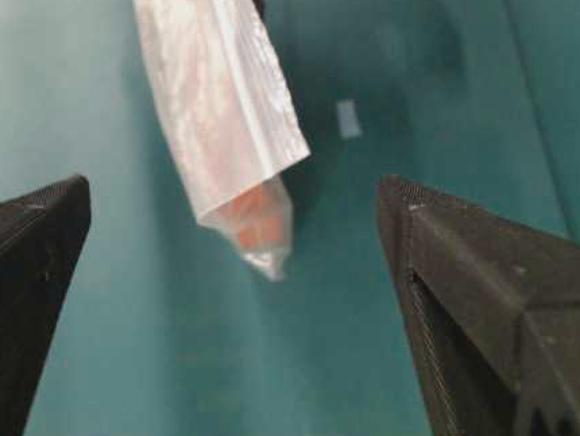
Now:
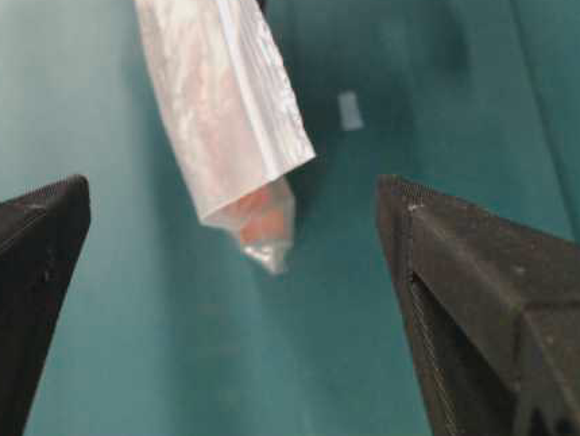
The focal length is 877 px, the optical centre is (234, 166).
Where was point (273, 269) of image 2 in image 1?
[272, 275]
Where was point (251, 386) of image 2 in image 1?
[251, 391]
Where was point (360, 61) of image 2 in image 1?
[359, 68]
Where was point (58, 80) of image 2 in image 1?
[58, 86]
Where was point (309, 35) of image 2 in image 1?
[308, 43]
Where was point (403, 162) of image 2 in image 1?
[402, 168]
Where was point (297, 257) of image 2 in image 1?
[296, 263]
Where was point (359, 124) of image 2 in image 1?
[358, 132]
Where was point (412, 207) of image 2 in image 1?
on the gripper
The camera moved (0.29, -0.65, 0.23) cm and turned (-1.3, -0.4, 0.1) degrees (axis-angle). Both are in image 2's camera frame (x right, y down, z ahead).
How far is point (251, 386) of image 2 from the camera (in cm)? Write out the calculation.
In image 1: (251, 391)
Lens distortion: small
Without the rotation = (251, 391) rotated by (1.3, 0.4, -0.1) degrees = (257, 370)
Disparity in y = 370 - 386 = -16 px
Pixels from centre = 370 - 166 = 204 px
Depth = (focal length × move down - pixels from centre × move ahead) / disparity = (877 × (-0.65) - 204 × 0.23) / (-16) = (-570.05 - 46.92) / (-16) = -616.97 / (-16) = 38.6 cm
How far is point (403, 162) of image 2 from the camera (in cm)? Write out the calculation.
In image 1: (402, 168)
Lens distortion: small
Without the rotation = (402, 168) rotated by (1.3, 0.4, -0.1) degrees = (408, 148)
Disparity in y = 148 - 162 = -14 px
Pixels from centre = 148 - 166 = -18 px
Depth = (focal length × move down - pixels from centre × move ahead) / disparity = (877 × (-0.65) - (-18) × 0.23) / (-14) = (-570.05 - (-4.14)) / (-14) = -565.91 / (-14) = 40.4 cm
